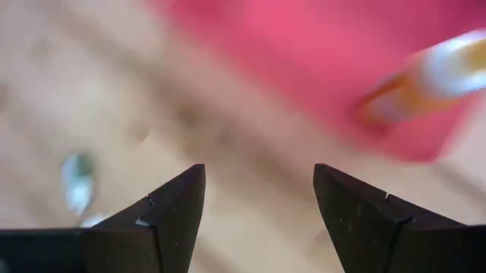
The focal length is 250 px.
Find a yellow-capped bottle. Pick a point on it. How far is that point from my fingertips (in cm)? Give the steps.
Where the fingertips would meet: pixel (265, 177), depth ≈ 10.9 cm
Yellow-capped bottle: pixel (443, 75), depth ≈ 11.5 cm
Forward = object depth - fingertip depth = 11.5 - 10.9 = 0.6 cm
Right of the fingertips ≈ 8.4 cm
Down from the fingertips ≈ -4.7 cm
Total distance = √(forward² + right² + down²) = √(0.6² + 8.4² + (-4.7)²) = 9.6 cm
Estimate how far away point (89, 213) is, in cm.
22.7
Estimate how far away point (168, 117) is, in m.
0.23
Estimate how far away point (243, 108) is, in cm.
22.2
